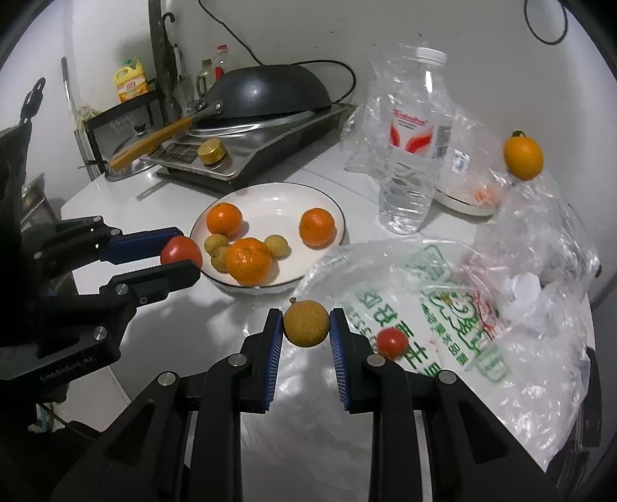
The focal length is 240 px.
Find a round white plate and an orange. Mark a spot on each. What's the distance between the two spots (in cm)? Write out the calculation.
Round white plate: pixel (273, 208), depth ≈ 31.6 cm
Orange: pixel (247, 258), depth ≈ 20.8 cm
Offset in the image plane ≈ 6.6 cm
Depth offset = 31.6 − 20.8 = 10.8 cm
Straight-line distance = √(offset in the image plane² + depth offset²) = √(6.6² + 10.8²) = 12.7 cm
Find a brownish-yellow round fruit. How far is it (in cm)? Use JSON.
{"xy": [305, 319], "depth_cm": 11.1}
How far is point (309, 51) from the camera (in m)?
0.477
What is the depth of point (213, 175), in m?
0.294
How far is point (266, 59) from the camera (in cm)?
55.1
